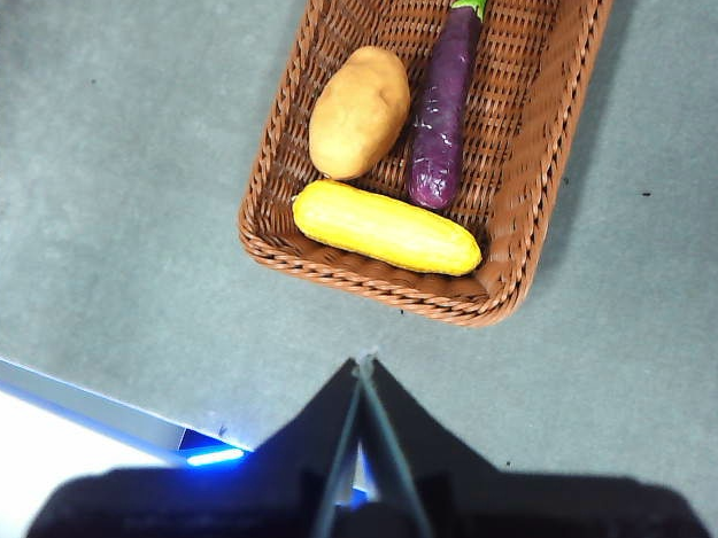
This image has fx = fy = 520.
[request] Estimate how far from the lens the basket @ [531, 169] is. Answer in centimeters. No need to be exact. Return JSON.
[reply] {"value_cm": 32}
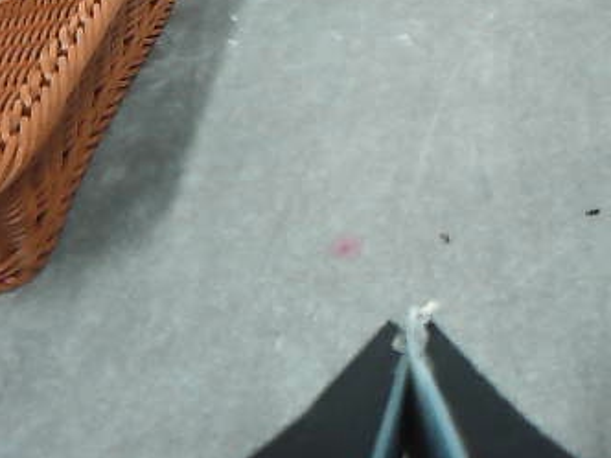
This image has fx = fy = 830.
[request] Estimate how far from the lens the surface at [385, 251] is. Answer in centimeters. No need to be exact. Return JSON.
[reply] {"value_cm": 29}
